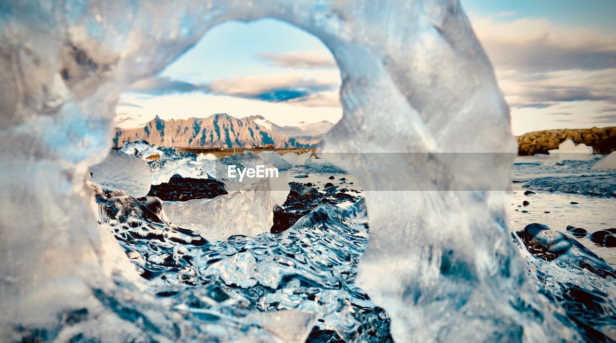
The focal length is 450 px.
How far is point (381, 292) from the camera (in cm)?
109.0
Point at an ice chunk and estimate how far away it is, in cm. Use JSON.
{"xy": [230, 212], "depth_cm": 189.9}
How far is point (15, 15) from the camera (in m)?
0.992
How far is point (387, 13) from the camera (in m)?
1.041
